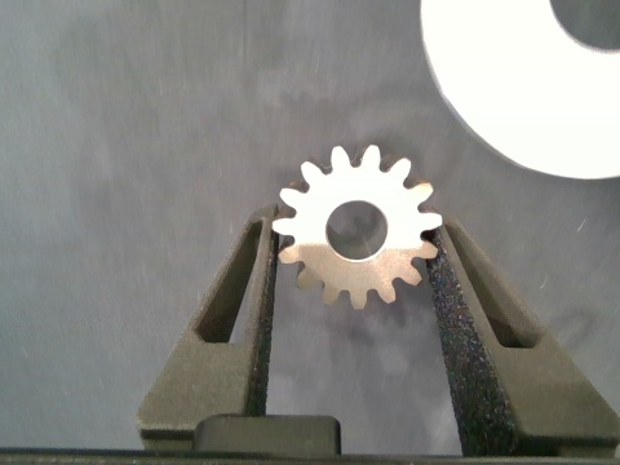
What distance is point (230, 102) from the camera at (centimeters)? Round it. Estimated at 17 centimeters.
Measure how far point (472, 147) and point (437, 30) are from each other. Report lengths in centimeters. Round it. Approximately 5 centimeters.
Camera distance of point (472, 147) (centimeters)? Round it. I'd estimate 17 centimeters.
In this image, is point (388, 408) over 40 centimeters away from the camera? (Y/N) N
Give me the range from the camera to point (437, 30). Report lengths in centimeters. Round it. 16 centimeters.
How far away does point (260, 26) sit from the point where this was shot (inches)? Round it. Its depth is about 7 inches.
